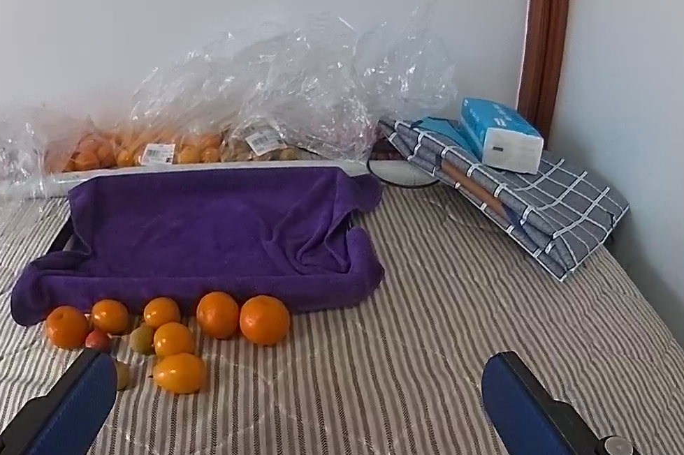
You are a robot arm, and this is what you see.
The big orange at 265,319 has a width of 4 cm.
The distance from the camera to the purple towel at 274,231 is 47 cm.
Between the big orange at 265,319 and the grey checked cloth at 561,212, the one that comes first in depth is the big orange.
